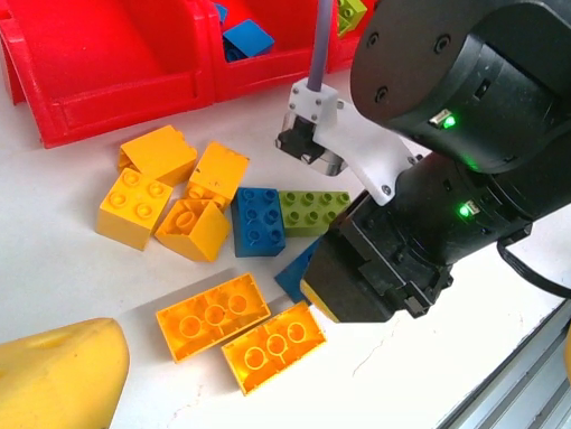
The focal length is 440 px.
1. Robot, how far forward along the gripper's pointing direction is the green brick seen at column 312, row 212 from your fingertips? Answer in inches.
roughly 8.8 inches
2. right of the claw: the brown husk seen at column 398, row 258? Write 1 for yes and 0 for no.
No brown husk in view, so I can't say.
